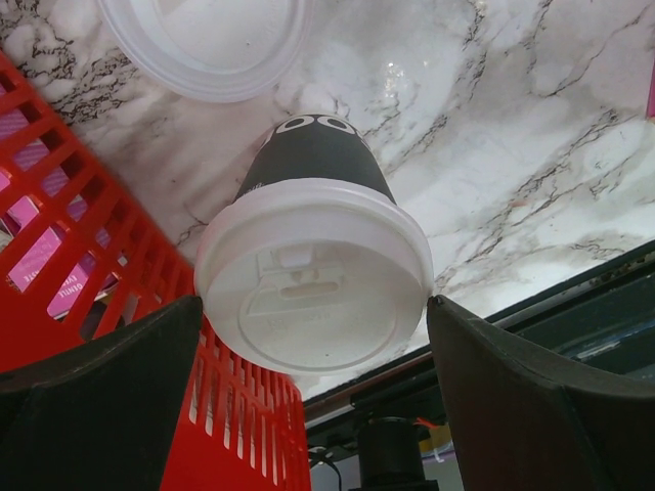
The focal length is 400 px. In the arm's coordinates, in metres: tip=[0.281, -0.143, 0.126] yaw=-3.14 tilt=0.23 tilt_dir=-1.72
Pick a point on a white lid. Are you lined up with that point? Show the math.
White lid: at (314, 280)
Going straight down, the gripper lands at: (313, 300)
Error right in the image ≈ 0.001 m
Error up in the image ≈ 0.016 m
Image right, in the arm's axes = (cos(yaw), sin(yaw)) = (cos(-3.14), sin(-3.14)) = (-1.000, -0.002)
Image up, in the arm's axes = (-sin(yaw), cos(yaw)) = (0.002, -1.000)
Move = error right × image right + error up × image up = 0.001 × (-1.000, -0.002) + 0.016 × (0.002, -1.000) = (-0.001, -0.016) m
Goal = tip + move = (0.281, -0.143) + (-0.001, -0.016) = (0.280, -0.159) m
Length of the move = √((-0.001)² + (-0.016)²) = 0.016 m
Lined up (within 0.02 m)? 0.016 < 0.02, so yes
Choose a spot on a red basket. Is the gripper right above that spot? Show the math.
Red basket: at (232, 394)
Going straight down, the gripper lands at: (313, 300)
Error right in the image ≈ -0.056 m
Error up in the image ≈ -0.127 m
Image right, in the arm's axes = (cos(yaw), sin(yaw)) = (cos(-3.14), sin(-3.14)) = (-1.000, -0.002)
Image up, in the arm's axes = (-sin(yaw), cos(yaw)) = (0.002, -1.000)
Move = error right × image right + error up × image up = -0.056 × (-1.000, -0.002) + (-0.127) × (0.002, -1.000) = (0.056, 0.127) m
Goal = tip + move = (0.281, -0.143) + (0.056, 0.127) = (0.337, -0.016) m
Length of the move = √(0.056² + 0.127²) = 0.139 m
Lined up (within 0.02 m)? 0.139 ≥ 0.02, so no
